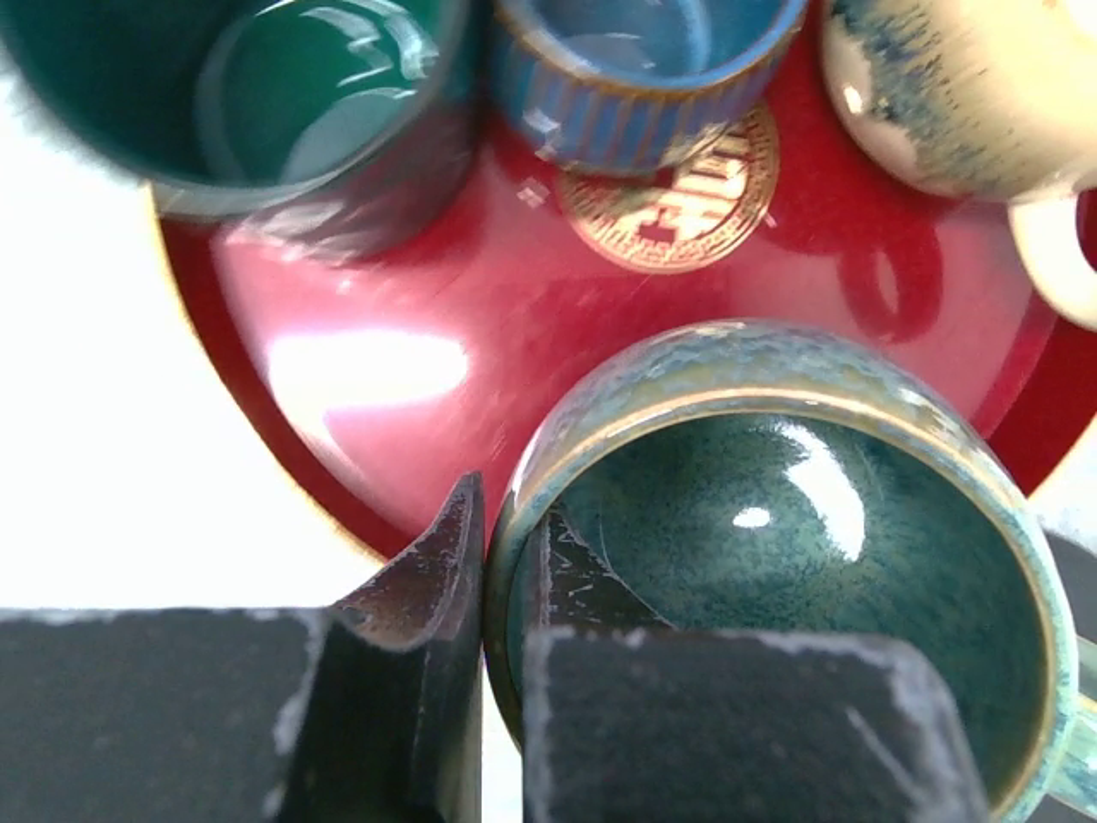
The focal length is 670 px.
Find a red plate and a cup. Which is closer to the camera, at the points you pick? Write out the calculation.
Red plate: pixel (417, 364), depth: about 20.5 cm
Cup: pixel (767, 479), depth: about 15.0 cm
Depths: 15.0 < 20.5
Closer: cup
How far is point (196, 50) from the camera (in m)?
0.177
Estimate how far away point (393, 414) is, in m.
0.205
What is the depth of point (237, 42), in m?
0.184
